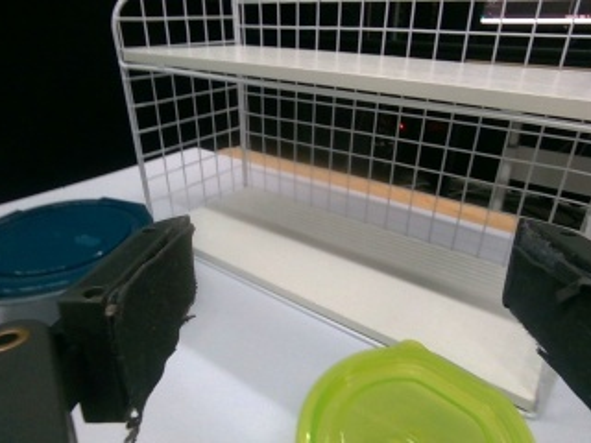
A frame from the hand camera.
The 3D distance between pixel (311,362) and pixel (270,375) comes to 3.2 centimetres.
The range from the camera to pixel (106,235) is 32.7 centimetres.
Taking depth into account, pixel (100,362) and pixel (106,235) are 29.3 centimetres apart.
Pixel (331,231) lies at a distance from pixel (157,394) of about 24.5 centimetres.
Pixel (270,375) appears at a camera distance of 28.7 centimetres.
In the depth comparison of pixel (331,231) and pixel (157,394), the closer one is pixel (157,394).
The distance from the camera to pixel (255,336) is 32.2 centimetres.
